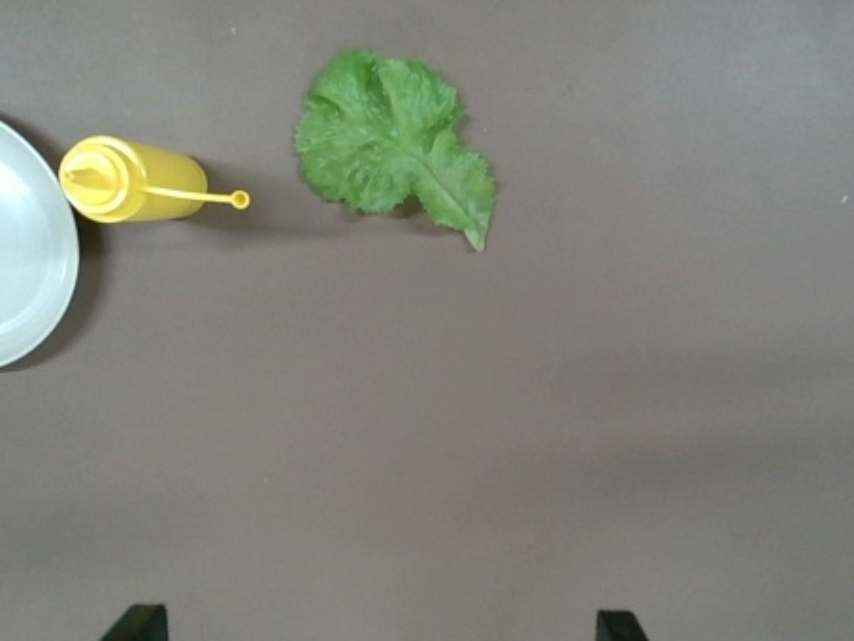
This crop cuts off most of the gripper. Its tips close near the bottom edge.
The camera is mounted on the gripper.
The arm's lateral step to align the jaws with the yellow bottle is 16 centimetres to the left.
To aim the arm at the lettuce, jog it 3 centimetres to the left and 17 centimetres up.
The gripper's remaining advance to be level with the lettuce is 39 centimetres.
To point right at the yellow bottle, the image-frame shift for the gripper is up.
